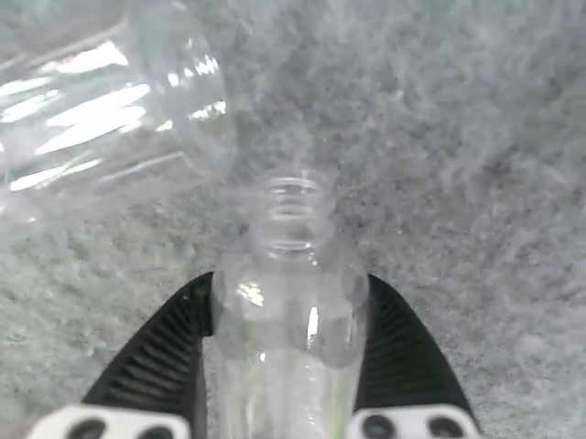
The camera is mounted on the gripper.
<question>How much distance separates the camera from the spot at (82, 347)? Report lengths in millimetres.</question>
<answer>159 millimetres.</answer>
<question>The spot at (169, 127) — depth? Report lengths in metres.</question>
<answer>0.116 metres.</answer>
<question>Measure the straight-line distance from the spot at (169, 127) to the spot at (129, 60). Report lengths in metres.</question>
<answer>0.019 metres.</answer>
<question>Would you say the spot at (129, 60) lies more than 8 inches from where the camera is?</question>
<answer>No.</answer>
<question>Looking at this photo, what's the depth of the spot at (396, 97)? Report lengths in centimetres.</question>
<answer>10.6 centimetres.</answer>
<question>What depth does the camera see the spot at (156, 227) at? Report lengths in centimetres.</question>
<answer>13.1 centimetres.</answer>
